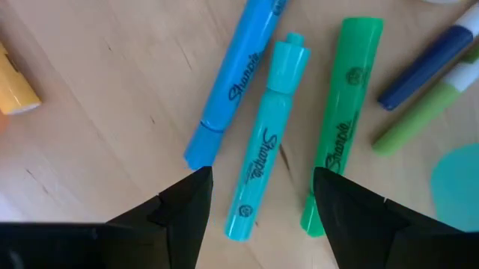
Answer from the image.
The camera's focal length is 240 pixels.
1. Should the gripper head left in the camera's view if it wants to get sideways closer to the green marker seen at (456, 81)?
no
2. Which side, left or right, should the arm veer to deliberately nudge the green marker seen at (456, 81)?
right
